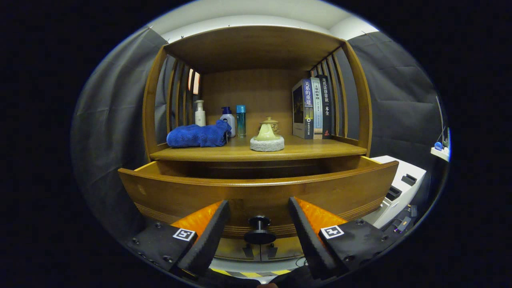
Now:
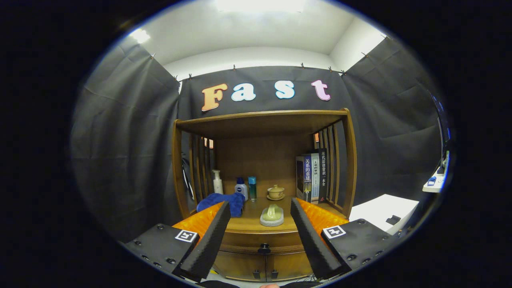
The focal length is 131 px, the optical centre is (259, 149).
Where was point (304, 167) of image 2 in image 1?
[303, 90]
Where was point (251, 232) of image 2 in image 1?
[236, 156]
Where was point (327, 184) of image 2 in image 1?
[332, 114]
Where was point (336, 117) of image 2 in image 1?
[334, 44]
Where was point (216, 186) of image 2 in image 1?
[197, 118]
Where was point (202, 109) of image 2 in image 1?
hidden
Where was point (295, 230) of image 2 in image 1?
[303, 153]
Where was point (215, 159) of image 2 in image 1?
[200, 95]
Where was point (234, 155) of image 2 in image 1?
[221, 87]
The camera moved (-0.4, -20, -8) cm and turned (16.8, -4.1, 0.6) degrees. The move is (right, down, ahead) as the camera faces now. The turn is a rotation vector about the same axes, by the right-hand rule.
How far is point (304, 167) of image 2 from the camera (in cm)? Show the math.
In image 1: (303, 90)
Lens distortion: too large to triangulate
Estimated depth ≈ 51.7 cm
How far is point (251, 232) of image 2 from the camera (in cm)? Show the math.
In image 1: (236, 156)
Lens distortion: too large to triangulate
Estimated depth ≈ 32.2 cm
